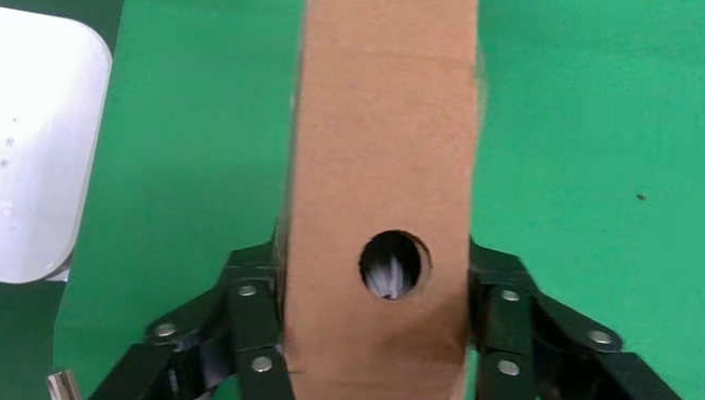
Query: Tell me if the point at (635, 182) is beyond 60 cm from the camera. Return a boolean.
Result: false
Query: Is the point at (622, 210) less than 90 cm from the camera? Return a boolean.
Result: true
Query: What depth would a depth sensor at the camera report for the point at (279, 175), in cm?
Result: 38.1 cm
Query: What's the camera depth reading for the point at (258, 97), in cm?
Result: 39.3 cm
